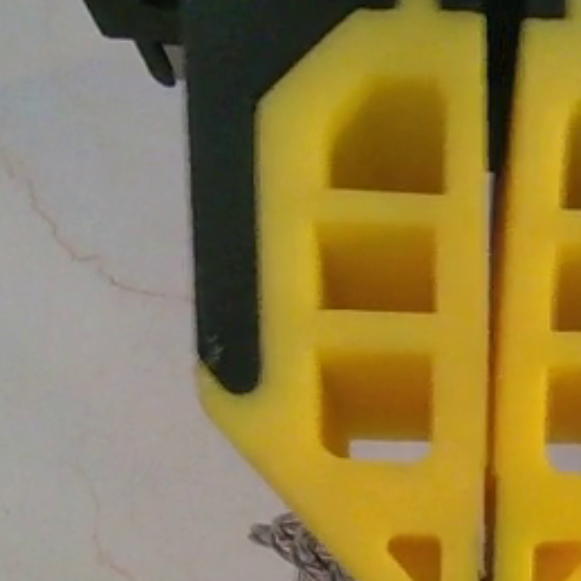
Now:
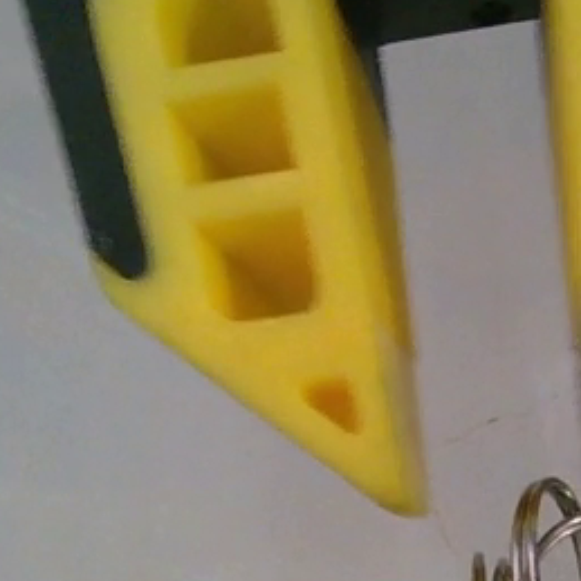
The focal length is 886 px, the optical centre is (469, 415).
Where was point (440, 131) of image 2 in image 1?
hidden
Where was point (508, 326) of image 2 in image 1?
hidden
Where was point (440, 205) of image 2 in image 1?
hidden
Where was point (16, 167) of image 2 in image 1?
out of view
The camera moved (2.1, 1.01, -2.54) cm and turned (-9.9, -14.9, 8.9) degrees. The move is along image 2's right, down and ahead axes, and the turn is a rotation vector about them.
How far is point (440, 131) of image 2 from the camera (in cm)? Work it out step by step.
In image 1: hidden, so can't triangulate
Estimated depth ≈ 35.2 cm
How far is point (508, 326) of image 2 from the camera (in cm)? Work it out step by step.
In image 1: hidden, so can't triangulate
Estimated depth ≈ 30.8 cm
